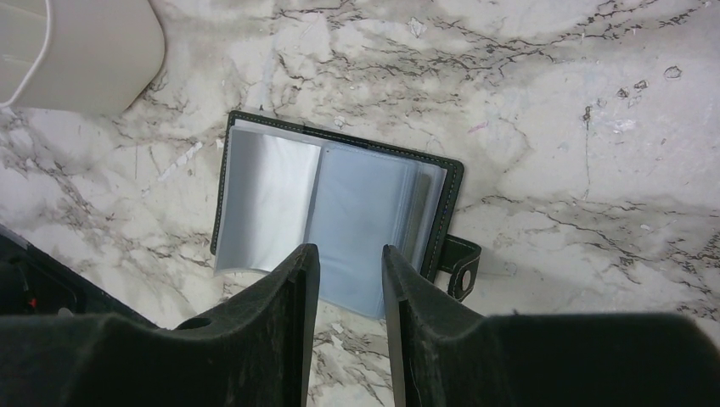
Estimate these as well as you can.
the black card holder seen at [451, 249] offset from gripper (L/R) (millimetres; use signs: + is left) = -55
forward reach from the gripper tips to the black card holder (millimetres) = 31
